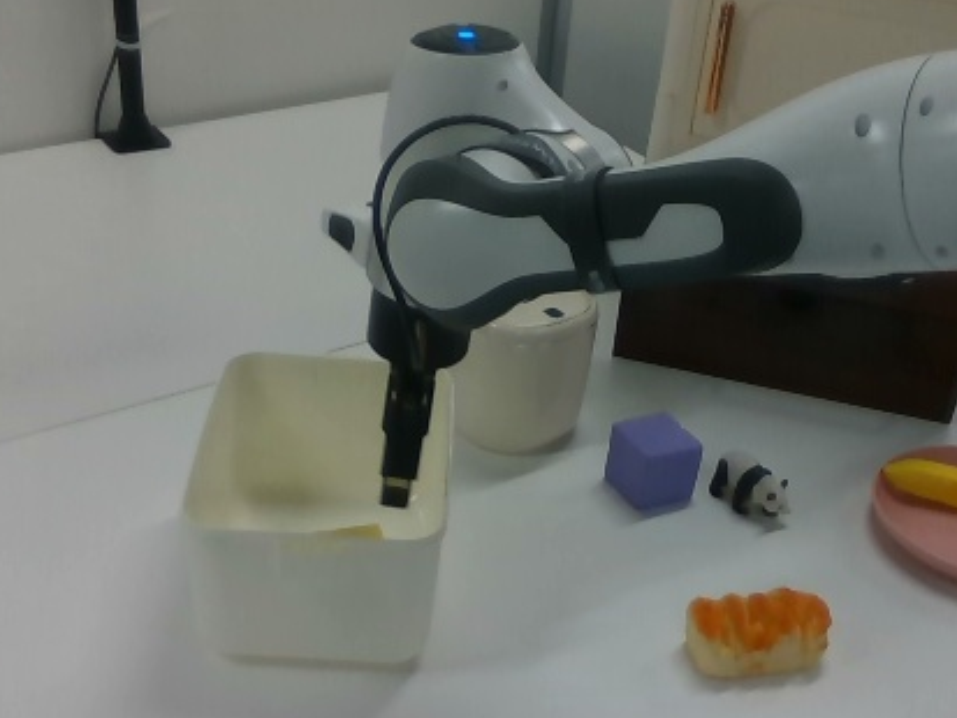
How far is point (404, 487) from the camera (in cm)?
102.6
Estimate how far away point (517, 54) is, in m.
0.875
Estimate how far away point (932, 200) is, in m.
0.679
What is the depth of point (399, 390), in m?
0.996
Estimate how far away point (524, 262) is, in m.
0.775
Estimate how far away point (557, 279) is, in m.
0.771
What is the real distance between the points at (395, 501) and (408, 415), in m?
0.088
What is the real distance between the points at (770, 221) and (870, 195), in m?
0.049
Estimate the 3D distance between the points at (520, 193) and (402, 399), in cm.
26.6
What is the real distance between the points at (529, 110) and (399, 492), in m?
0.308
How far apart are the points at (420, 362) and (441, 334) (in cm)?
2.6
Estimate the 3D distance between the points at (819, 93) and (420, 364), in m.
0.366
